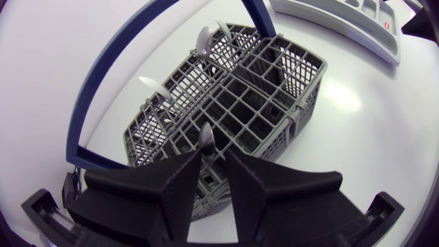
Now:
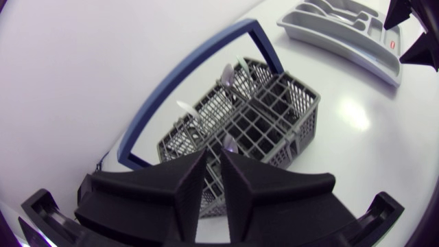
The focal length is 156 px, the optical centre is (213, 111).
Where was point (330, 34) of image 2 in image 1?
[322, 9]
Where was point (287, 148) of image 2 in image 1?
[287, 130]
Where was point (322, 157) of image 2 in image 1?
[321, 140]
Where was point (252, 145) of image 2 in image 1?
[242, 128]
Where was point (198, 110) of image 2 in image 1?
[169, 88]
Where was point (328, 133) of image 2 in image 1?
[326, 112]
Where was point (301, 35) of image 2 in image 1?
[290, 7]
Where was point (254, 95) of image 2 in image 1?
[240, 63]
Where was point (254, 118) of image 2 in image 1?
[241, 91]
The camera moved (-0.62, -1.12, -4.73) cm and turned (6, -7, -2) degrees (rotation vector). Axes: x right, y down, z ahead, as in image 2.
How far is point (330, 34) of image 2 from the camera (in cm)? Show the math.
Same point in image 1: (322, 9)
Lens distortion: too large to triangulate
Estimated depth ≈ 28.9 cm
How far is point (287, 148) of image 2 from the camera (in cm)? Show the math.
Same point in image 1: (287, 130)
Lens distortion: too large to triangulate
Estimated depth ≈ 17.0 cm
